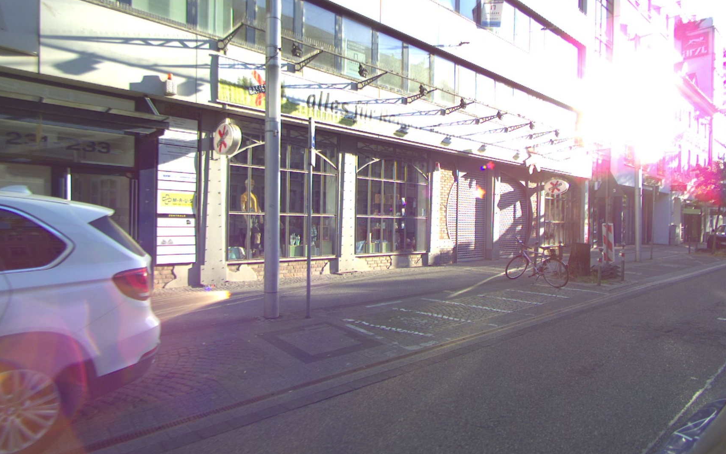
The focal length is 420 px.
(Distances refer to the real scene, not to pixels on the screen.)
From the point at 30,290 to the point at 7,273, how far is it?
0.56 feet

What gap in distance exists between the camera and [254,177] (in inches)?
694

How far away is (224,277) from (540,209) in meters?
14.6

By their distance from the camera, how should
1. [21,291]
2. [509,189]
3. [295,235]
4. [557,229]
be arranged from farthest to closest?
[557,229] > [509,189] > [295,235] > [21,291]

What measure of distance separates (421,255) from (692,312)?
7.30 meters

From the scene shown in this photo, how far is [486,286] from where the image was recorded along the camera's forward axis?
32.0 feet

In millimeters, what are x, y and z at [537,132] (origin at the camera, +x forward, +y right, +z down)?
(17193, 6954, -3627)

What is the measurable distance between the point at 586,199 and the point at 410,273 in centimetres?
1399

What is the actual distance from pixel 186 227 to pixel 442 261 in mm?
8629

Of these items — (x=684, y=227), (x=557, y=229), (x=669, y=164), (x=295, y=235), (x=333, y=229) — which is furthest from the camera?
(x=684, y=227)

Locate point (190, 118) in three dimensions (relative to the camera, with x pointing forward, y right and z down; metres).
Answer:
(8.67, -3.61, -2.17)

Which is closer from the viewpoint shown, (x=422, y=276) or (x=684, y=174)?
(x=422, y=276)

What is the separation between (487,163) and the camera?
52.6 ft

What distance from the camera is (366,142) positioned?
42.0 ft

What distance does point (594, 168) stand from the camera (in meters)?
22.7

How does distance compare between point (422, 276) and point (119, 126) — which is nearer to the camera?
point (119, 126)

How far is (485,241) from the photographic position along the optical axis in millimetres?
16536

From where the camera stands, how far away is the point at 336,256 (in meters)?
11.4

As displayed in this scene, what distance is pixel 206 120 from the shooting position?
8877 mm

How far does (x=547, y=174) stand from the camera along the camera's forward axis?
19.1 meters

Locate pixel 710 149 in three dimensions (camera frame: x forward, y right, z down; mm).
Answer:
(39180, 31175, -6713)

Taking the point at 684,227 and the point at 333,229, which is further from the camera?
the point at 684,227

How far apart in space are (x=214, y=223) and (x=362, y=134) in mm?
4735
